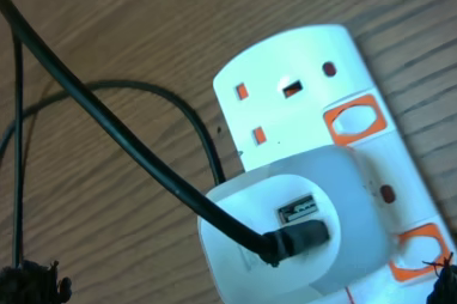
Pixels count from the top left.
**Left or right of the gripper: the white adapter seen at [314, 186]?**
right

**How far forward of the tool tip is the white adapter seen at [314, 186], along the tool axis? Report lengths in centimeters. A rough figure will do.**
4

